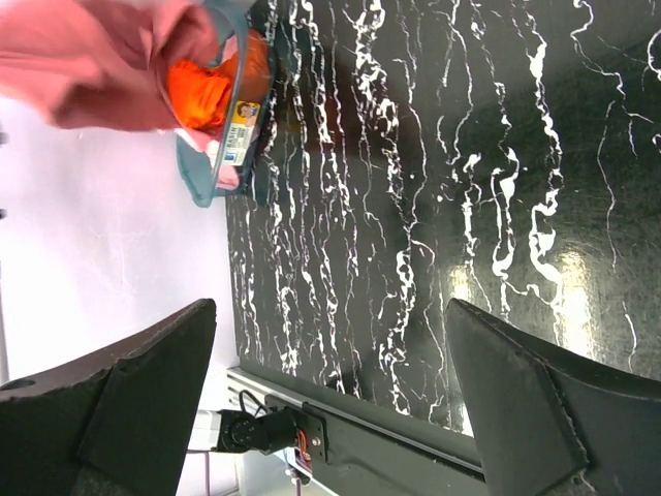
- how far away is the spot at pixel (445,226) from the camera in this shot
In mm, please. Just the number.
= 439
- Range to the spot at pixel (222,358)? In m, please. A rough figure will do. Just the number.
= 0.96
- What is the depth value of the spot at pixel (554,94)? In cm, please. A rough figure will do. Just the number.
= 34
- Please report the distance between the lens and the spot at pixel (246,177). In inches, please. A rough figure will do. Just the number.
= 32
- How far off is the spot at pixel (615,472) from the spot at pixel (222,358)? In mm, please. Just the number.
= 970
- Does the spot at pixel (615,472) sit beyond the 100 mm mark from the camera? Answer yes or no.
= No
